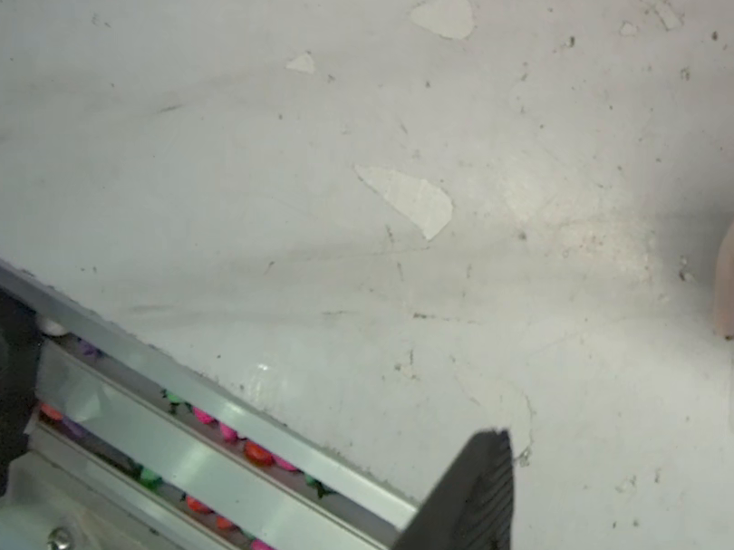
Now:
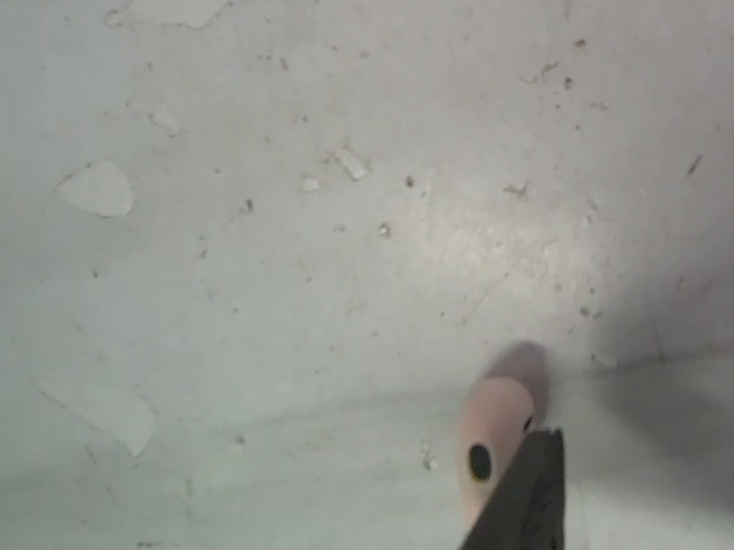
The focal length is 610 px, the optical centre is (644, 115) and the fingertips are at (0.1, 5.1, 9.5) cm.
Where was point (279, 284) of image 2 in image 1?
[583, 109]
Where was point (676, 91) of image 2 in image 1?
out of view
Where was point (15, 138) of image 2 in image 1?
out of view
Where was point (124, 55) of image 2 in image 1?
out of view
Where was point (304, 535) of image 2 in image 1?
[560, 324]
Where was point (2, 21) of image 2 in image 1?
out of view
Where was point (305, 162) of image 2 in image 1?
[628, 11]
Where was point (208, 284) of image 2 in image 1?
[522, 103]
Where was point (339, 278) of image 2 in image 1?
[636, 109]
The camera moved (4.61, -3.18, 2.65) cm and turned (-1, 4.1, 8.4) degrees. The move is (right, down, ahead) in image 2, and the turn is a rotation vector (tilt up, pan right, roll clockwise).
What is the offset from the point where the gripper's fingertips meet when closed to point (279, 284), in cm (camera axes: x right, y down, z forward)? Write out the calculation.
Same point in image 1: (583, 109)
Lens distortion: small
Corrected for the turn = (583, 109) rotated by (1, -4.1, -8.4) degrees = (538, 111)
Shift in x = 538 - 279 = 259 px
Pixels from centre = 538 - 644 = -106 px
Depth = (focal length × move right - pixels from centre × move ahead) / shift = (610 × 4.61 - (-106) × 2.65) / 259 = (2812.1 - (-280.9)) / 259 = 3093 / 259 = 11.9 cm
Right of the camera ≈ -7.1 cm
Down from the camera ≈ 3.1 cm
Offset = (right, down, depth) - fingertips = (-7.1, 3.1, 11.9) - (0.1, 5.1, 9.5) = (-7.2, -2.0, 2.4) cm
Between the fingers? no
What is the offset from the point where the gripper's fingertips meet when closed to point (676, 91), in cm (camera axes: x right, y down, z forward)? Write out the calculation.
Same point in image 1: out of view, so can't triangulate
Estimated depth ≈ 10.1 cm
Right of the camera = (x - centre x) × depth / focal length = (676 - 644) × 10.1 / 610 = 0.5 cm
Down from the camera = (y - centre y) × depth / focal length = (91 - 115) × 10.1 / 610 = -0.4 cm
Offset = (right, down, depth) - fingertips = (0.5, -0.4, 10.1) - (0.1, 5.1, 9.5) = (0.4, -5.5, 0.6) cm
Between the fingers? no
